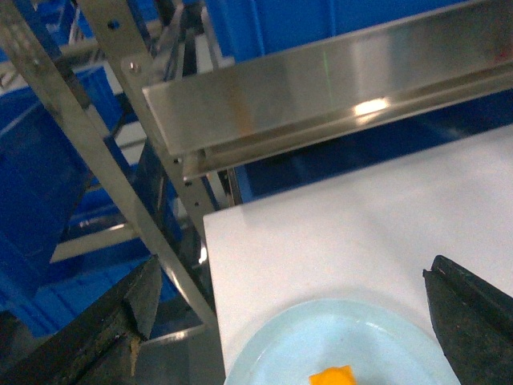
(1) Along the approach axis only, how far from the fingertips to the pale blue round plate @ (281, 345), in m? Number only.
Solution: 0.101
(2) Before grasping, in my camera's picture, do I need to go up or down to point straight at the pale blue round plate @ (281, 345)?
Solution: down
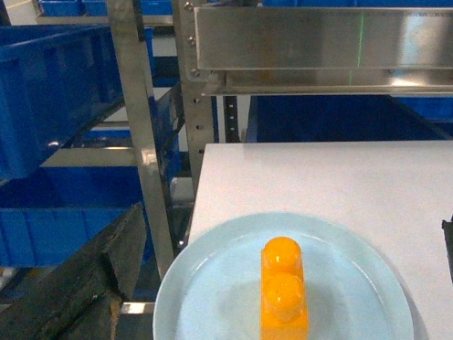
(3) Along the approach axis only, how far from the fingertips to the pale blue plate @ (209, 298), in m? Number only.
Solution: 0.111
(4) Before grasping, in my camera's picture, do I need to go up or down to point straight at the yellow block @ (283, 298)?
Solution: down
